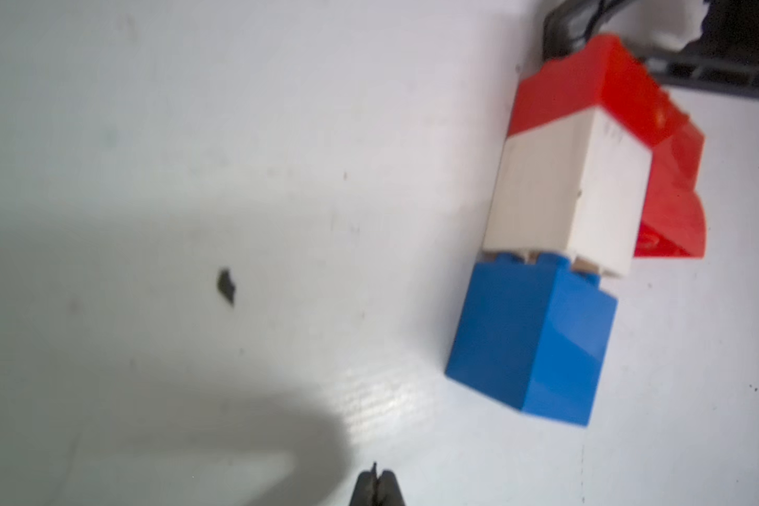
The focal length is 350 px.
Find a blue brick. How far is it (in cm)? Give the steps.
Pixel: (529, 347)
Endpoints: (514, 407), (552, 254)
Size in pixels = √((552 - 514)² + (407 - 254)²) = 158 px
Actual size ≈ 4.1 cm
Depth = focal length · actual size / size in pixels = 350 · 4.1 / 158 = 9.1 cm
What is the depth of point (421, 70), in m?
0.10
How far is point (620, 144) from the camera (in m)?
0.10
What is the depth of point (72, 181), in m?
0.07
